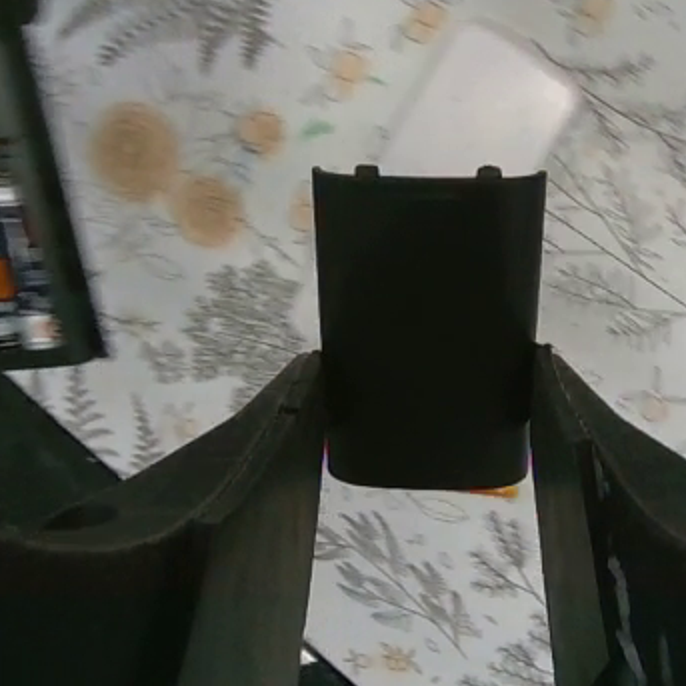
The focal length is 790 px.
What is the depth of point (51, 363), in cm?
19.9
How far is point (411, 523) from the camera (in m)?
0.31
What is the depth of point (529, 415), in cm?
14.5
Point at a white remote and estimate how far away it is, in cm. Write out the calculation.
Position in the image: (493, 103)
Endpoints: (420, 88), (543, 165)
Size in the image = √((543 − 420)² + (165 − 88)²) = 145 px
Real size ≈ 5.2 cm
Distance = focal length × real size ÷ size in the image = 790 × 5.2 ÷ 145 = 28.3 cm
